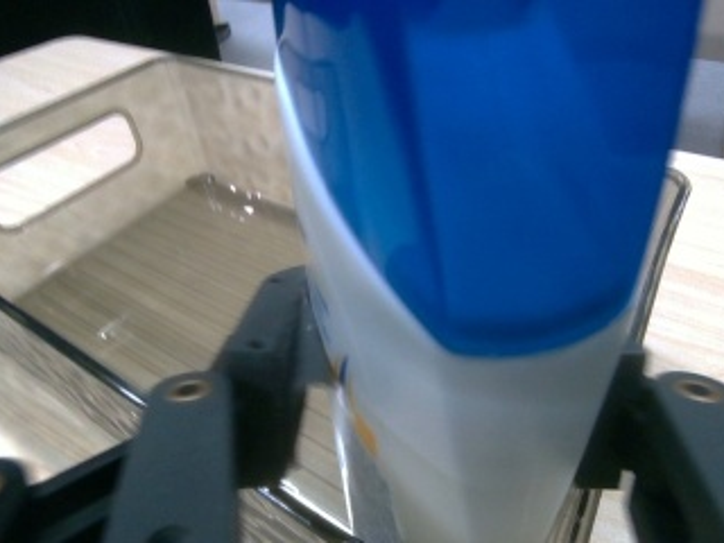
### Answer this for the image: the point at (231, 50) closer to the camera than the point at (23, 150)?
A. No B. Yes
A

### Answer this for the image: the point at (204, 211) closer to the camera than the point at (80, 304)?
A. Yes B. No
B

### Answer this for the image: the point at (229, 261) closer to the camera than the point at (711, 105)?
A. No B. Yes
B

